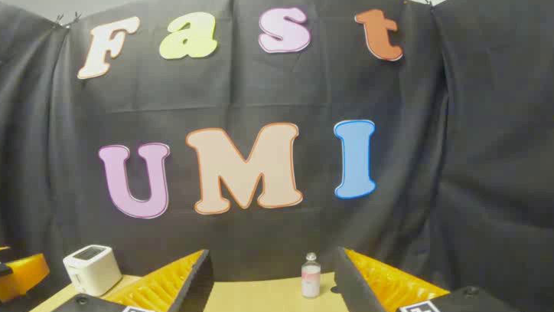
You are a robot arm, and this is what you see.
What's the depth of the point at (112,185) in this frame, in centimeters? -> 75.9
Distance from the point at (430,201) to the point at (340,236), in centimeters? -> 42.6
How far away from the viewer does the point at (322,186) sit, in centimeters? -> 84.7
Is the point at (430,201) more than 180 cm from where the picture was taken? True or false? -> False
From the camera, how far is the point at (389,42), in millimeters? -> 887
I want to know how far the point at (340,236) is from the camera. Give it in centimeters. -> 86.0
